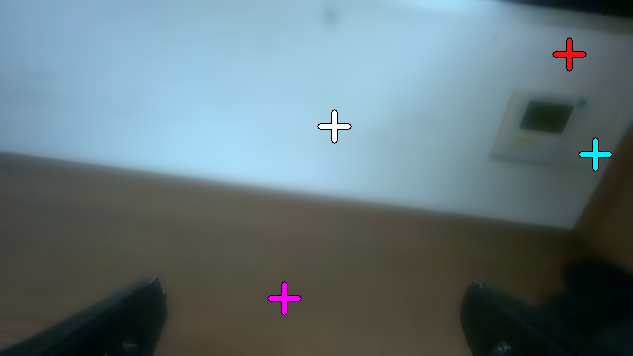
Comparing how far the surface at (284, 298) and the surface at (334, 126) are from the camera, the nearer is the surface at (284, 298).
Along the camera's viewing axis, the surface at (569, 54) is 21.0 in out.
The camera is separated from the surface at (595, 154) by 23.3 in.
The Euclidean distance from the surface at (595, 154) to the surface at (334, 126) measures 19.3 in.
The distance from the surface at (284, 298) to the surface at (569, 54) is 23.7 in.
